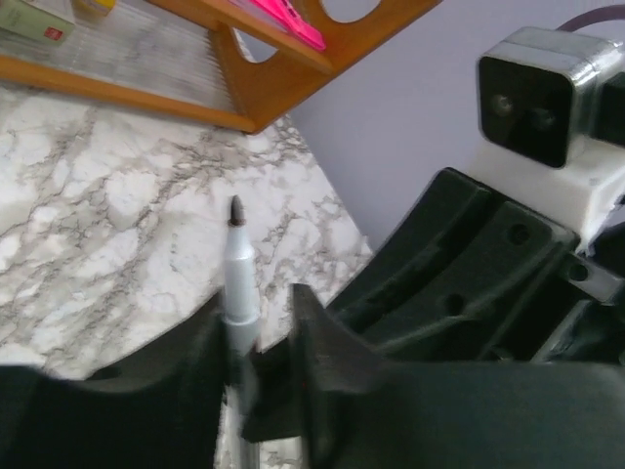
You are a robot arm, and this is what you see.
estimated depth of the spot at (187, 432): 72 mm
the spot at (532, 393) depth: 34 mm
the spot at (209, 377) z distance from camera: 93 mm
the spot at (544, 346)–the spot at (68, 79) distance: 412 mm
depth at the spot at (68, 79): 368 mm
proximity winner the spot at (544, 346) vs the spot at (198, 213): the spot at (544, 346)
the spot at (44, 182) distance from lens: 335 mm
